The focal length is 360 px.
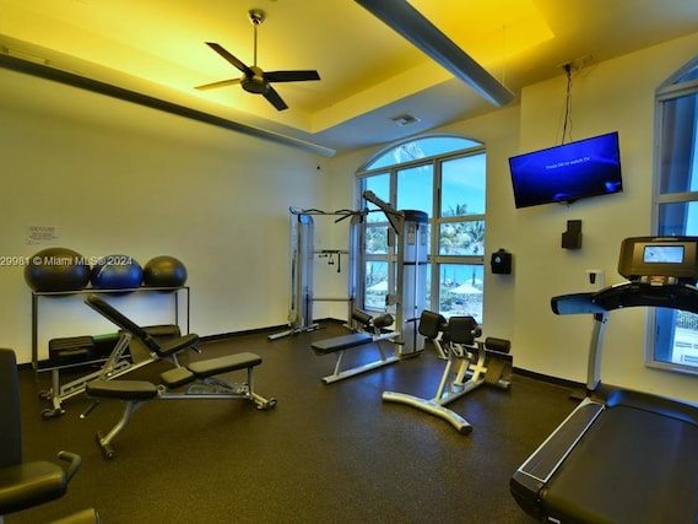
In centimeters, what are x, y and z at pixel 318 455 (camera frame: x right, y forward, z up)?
(-20, 246, -132)

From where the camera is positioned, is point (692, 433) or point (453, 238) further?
point (453, 238)

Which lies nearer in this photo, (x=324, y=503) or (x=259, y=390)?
(x=324, y=503)

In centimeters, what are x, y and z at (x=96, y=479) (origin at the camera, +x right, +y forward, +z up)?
(-152, 224, -131)

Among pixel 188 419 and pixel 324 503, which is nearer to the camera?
pixel 324 503

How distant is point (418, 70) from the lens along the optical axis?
13.6ft

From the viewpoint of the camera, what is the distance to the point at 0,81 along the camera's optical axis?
3.94m

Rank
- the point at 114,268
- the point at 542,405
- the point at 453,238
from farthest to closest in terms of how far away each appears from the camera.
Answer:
1. the point at 453,238
2. the point at 114,268
3. the point at 542,405

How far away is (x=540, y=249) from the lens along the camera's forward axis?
3.88 meters

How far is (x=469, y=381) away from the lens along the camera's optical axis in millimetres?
3666

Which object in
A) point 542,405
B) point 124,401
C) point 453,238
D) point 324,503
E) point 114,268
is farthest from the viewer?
point 453,238

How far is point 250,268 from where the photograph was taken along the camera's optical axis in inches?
232

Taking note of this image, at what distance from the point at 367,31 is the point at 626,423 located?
3928 millimetres

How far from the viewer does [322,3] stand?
3200mm

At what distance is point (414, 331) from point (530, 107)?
3.06 meters

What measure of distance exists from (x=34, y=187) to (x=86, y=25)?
1.81m

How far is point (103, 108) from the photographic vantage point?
179 inches

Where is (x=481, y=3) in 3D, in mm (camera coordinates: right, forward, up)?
(1167, 3082, 2269)

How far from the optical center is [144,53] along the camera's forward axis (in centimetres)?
421

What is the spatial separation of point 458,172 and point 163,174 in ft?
13.6

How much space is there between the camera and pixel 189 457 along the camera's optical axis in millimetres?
2473

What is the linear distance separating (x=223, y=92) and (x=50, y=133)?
6.50ft

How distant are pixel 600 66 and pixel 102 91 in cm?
474
